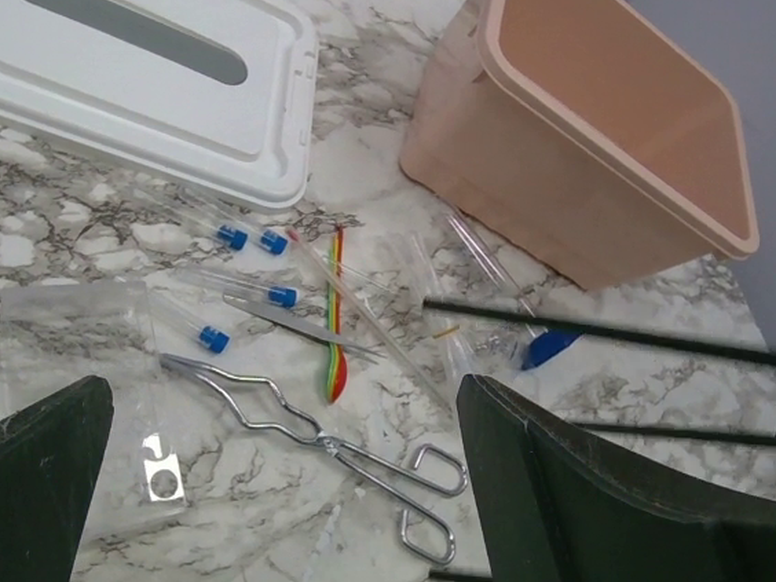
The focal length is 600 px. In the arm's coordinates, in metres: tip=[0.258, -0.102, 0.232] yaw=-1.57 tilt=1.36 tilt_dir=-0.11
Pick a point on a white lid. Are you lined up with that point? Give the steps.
White lid: at (167, 79)
Going straight down, the gripper lands at: (120, 508)
Gap right in the picture: about -0.013 m, ignoring height (the point only appears right of the landing spot because of the viewpoint)
Gap up in the picture: about 0.292 m
Picture right, in the arm's axes = (cos(yaw), sin(yaw)) = (cos(-1.57), sin(-1.57)) = (0.001, -1.000)
Picture up, in the arm's axes = (-sin(yaw), cos(yaw)) = (1.000, 0.001)
Move = gap right * picture right + gap up * picture up = -0.013 * (0.001, -1.000) + 0.292 * (1.000, 0.001) = (0.292, 0.013) m
Goal = tip + move = (0.258, -0.102) + (0.292, 0.013) = (0.550, -0.089) m
Distance to move = sqrt(0.292^2 + 0.013^2) = 0.292 m
Lined up (within 0.02 m)? 0.292 >= 0.02, so no
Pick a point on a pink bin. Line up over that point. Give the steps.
Pink bin: at (575, 141)
Going straight down, the gripper lands at: (120, 508)
Gap right in the picture: about 0.256 m
Gap up in the picture: about 0.250 m
Picture right, in the arm's axes = (cos(yaw), sin(yaw)) = (cos(-1.57), sin(-1.57)) = (0.001, -1.000)
Picture up, in the arm's axes = (-sin(yaw), cos(yaw)) = (1.000, 0.001)
Move = gap right * picture right + gap up * picture up = 0.256 * (0.001, -1.000) + 0.250 * (1.000, 0.001) = (0.250, -0.256) m
Goal = tip + move = (0.258, -0.102) + (0.250, -0.256) = (0.508, -0.358) m
Distance to move = sqrt(0.250^2 + (-0.256)^2) = 0.358 m
Lined up already (within 0.02 m)? 0.358 >= 0.02, so no
